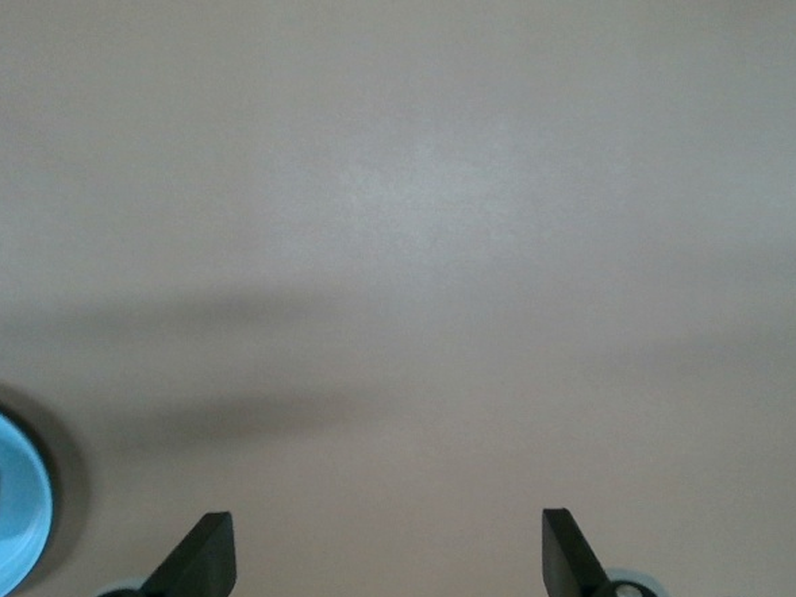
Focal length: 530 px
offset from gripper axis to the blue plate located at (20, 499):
left: 31.8 cm / down: 11.1 cm
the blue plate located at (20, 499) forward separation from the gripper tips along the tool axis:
25.2 cm
